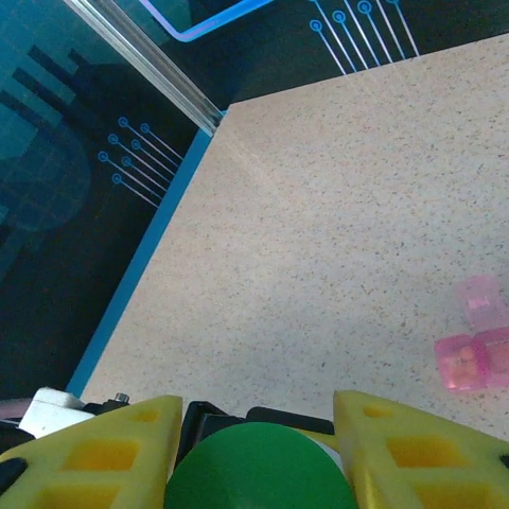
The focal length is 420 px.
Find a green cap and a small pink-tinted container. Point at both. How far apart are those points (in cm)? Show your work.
Green cap: pixel (258, 472), depth ≈ 7.6 cm
Small pink-tinted container: pixel (478, 360), depth ≈ 29.9 cm
Offset across the image ≈ 16.6 cm
Depth offset = 29.9 − 7.6 = 22.3 cm
Straight-line distance = √(offset across the image² + depth offset²) = √(16.6² + 22.3²) = 27.8 cm
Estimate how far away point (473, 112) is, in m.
0.430
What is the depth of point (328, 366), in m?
0.400
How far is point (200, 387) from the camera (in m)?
0.492
